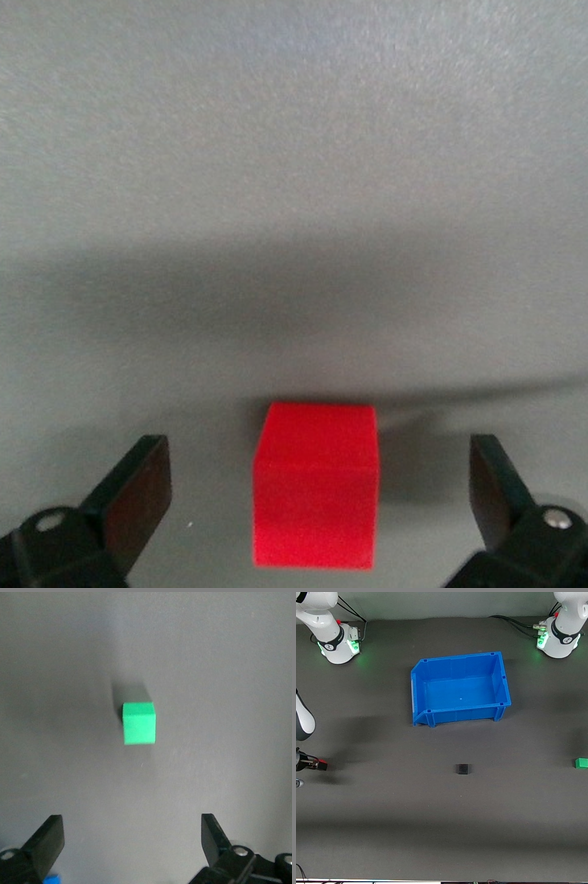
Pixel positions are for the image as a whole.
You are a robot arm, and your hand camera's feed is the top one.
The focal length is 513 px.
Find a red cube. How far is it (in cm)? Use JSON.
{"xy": [317, 504], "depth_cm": 13.4}
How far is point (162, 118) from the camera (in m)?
0.150
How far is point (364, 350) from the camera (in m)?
0.166
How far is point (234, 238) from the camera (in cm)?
15.8
